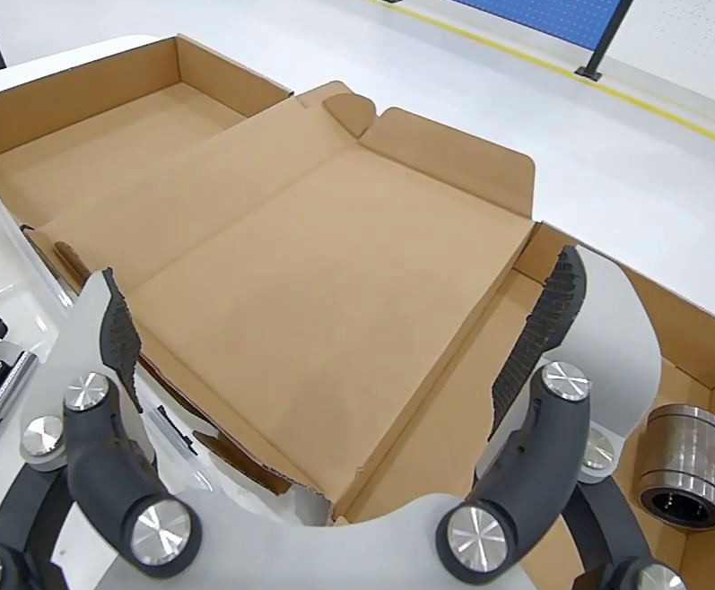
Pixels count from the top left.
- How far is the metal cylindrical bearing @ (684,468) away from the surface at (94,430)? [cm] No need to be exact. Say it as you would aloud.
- thirty-six centimetres
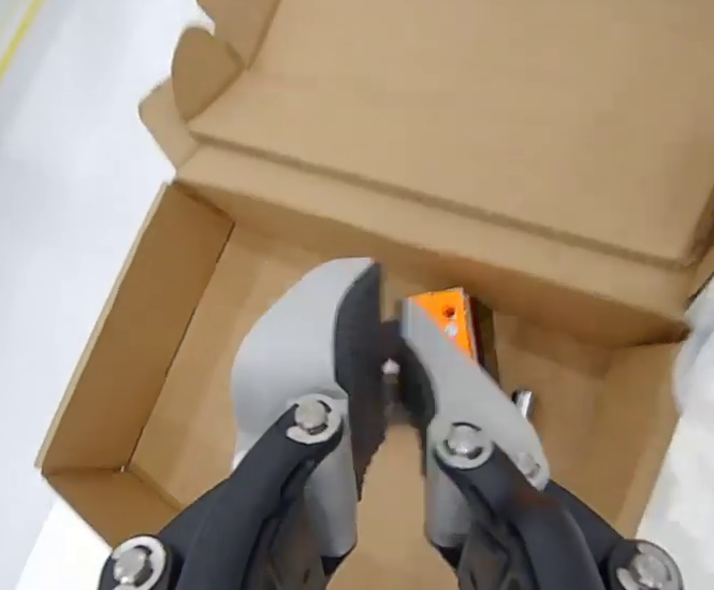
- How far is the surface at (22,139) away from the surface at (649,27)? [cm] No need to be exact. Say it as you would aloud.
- two hundred twenty-nine centimetres
